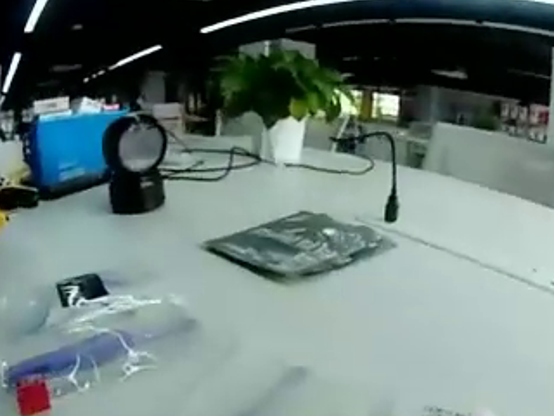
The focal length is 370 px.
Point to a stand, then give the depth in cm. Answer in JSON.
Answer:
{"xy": [134, 160], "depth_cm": 47.1}

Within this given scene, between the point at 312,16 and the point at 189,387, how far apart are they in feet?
18.284

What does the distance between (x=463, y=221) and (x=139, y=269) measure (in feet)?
1.508

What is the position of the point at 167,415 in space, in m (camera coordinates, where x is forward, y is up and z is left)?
(0.151, -0.098, 0.055)

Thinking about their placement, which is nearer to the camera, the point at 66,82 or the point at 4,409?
the point at 4,409

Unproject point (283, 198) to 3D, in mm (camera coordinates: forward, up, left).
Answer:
(568, 15, -9)

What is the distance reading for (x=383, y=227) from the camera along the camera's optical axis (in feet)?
1.487

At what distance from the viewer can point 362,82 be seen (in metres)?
5.562

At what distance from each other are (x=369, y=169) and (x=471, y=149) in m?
0.374

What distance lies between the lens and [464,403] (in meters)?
0.162

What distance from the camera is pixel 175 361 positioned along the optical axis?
19.3 centimetres

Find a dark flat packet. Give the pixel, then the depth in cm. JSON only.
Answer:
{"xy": [298, 243], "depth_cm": 36.4}

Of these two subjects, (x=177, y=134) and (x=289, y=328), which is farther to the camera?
(x=177, y=134)

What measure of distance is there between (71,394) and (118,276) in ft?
0.495

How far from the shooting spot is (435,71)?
16.825 feet

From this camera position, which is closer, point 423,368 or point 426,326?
point 423,368

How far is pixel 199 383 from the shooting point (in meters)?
0.176

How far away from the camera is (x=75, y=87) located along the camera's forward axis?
18.967 feet

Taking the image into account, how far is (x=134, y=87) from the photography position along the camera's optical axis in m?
5.947
